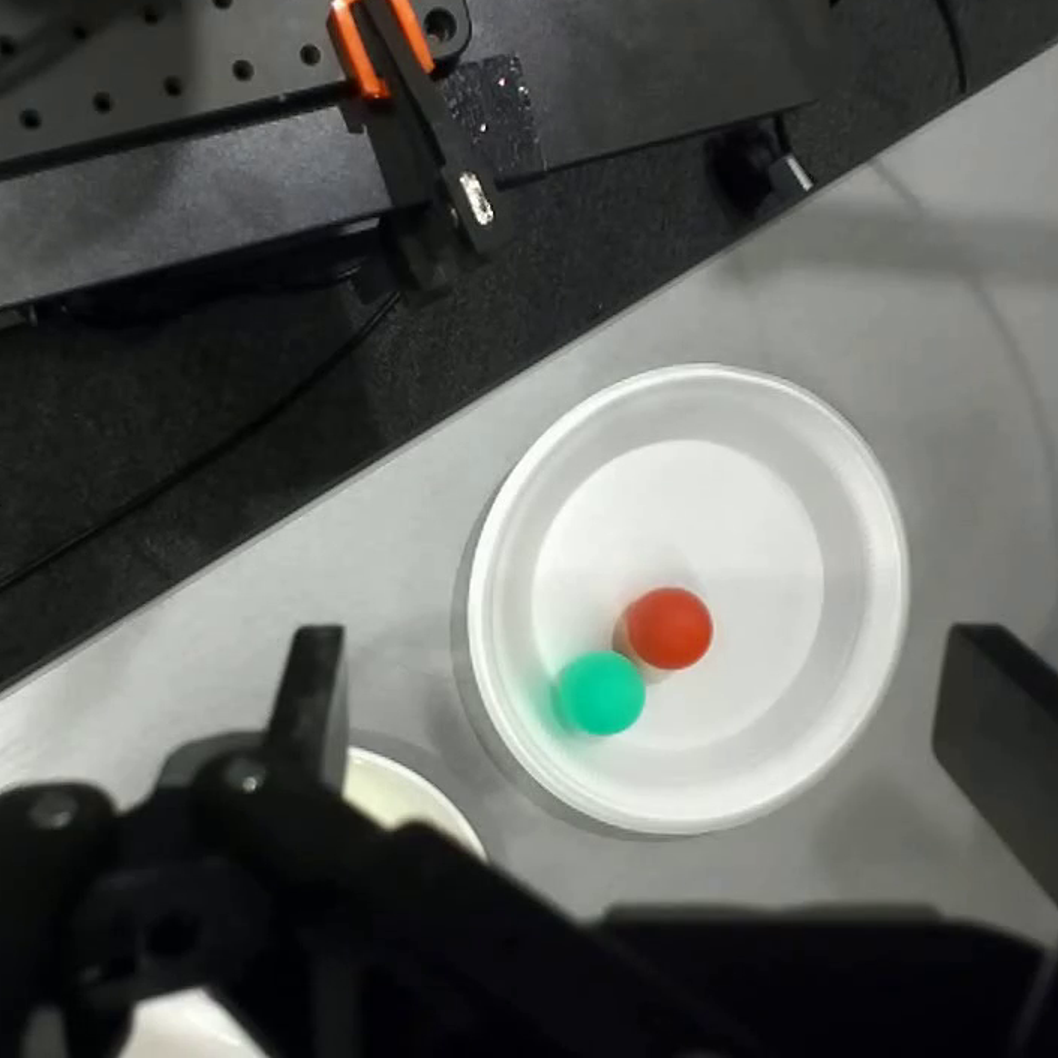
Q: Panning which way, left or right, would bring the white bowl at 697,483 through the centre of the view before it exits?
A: right
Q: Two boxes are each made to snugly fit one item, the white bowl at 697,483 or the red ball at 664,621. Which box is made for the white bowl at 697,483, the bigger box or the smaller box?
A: the bigger box
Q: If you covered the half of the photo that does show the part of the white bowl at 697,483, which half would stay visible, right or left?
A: left
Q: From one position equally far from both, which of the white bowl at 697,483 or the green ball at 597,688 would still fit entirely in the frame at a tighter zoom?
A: the green ball
